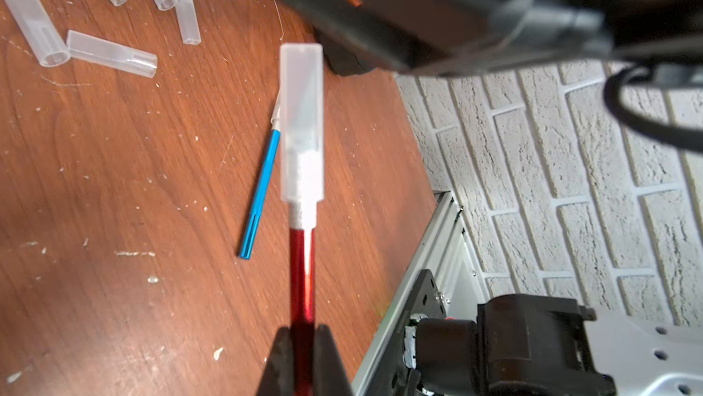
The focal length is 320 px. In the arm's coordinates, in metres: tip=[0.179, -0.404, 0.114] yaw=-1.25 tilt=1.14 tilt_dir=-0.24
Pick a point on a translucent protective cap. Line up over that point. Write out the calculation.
Translucent protective cap: at (44, 39)
Going straight down, the gripper lands at: (146, 323)
Offset right in the image ≈ -0.073 m
Offset up in the image ≈ 0.109 m
Image right, in the arm's axes = (cos(yaw), sin(yaw)) = (cos(-1.25), sin(-1.25)) = (0.315, -0.949)
Image up, in the arm's axes = (-sin(yaw), cos(yaw)) = (0.949, 0.315)
Move = offset right · image right + offset up · image up = -0.073 · (0.315, -0.949) + 0.109 · (0.949, 0.315) = (0.080, 0.104) m
Goal = tip + move = (0.179, -0.404) + (0.080, 0.104) = (0.259, -0.300) m
Distance to move = √(0.080² + 0.104²) = 0.131 m
Lined up to begin with (within 0.02 m)? 0.131 ≥ 0.02, so no
